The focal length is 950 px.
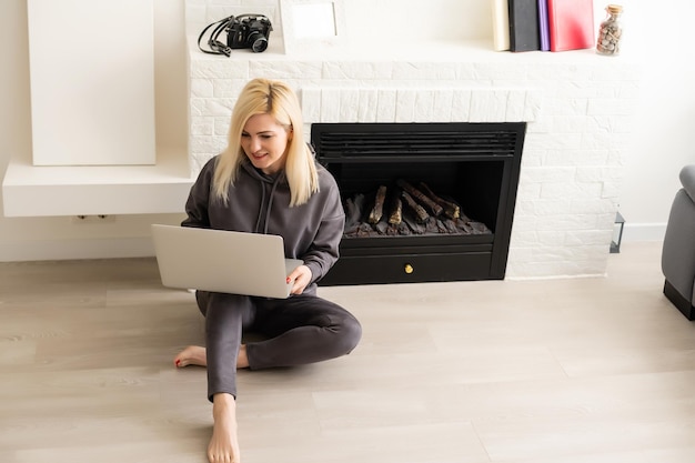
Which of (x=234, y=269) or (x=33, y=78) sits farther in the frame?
(x=33, y=78)

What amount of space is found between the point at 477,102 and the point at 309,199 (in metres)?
0.78

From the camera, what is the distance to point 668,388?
2988 mm

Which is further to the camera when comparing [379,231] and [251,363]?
[379,231]

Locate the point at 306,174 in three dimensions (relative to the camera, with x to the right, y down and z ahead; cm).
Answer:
(-12, -17, 284)

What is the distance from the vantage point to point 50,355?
9.54 feet

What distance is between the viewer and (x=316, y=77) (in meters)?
3.17

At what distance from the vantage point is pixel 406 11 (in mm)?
3467

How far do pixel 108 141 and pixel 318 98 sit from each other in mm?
751

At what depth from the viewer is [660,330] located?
3350 mm

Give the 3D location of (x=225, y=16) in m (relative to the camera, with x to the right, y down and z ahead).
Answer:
(-0.42, -0.75, 3.33)

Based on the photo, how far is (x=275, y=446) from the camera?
2.56m

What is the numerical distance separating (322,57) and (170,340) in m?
1.05

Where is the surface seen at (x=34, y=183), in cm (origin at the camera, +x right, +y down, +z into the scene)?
(-102, -16, 312)

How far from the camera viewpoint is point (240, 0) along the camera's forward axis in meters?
3.32

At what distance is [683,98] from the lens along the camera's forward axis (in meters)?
3.85

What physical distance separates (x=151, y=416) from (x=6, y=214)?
96cm

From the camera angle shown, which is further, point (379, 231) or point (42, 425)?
point (379, 231)

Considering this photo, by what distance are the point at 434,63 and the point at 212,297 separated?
110cm

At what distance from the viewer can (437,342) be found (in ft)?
10.3

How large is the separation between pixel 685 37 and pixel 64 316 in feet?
8.41
